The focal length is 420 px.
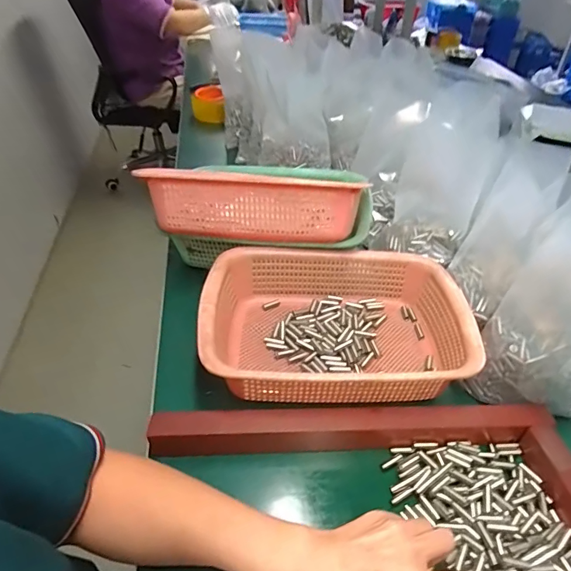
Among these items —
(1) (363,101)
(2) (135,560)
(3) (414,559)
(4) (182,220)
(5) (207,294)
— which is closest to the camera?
(3) (414,559)

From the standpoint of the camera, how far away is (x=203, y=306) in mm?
442

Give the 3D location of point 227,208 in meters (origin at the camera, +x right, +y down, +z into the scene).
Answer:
(-0.067, -0.091, 0.523)

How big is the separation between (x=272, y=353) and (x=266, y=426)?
13.1 cm

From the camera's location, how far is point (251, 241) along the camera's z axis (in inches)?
21.84

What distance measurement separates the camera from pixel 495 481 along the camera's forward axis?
1.178 ft

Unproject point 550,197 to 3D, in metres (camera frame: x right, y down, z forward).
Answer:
(0.313, -0.104, 0.471)

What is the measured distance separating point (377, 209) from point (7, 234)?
1.568 meters

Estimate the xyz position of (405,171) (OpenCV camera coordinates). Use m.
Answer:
(0.172, -0.159, 0.589)

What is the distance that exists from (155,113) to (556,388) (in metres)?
2.208

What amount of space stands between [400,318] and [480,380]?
0.456 feet

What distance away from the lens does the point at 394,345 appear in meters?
0.509

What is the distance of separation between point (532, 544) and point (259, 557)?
0.766 ft

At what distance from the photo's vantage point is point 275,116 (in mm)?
743

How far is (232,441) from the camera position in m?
0.386

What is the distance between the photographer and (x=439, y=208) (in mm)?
568

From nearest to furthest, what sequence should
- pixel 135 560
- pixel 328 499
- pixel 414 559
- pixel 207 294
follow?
pixel 414 559 < pixel 135 560 < pixel 328 499 < pixel 207 294

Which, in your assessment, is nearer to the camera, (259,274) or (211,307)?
(211,307)

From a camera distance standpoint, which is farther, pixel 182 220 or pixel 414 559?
pixel 182 220

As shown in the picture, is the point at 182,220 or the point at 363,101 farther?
the point at 363,101

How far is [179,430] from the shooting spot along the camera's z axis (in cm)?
37.8

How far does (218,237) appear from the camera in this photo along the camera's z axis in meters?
0.554

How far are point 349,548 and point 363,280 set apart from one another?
0.360 meters
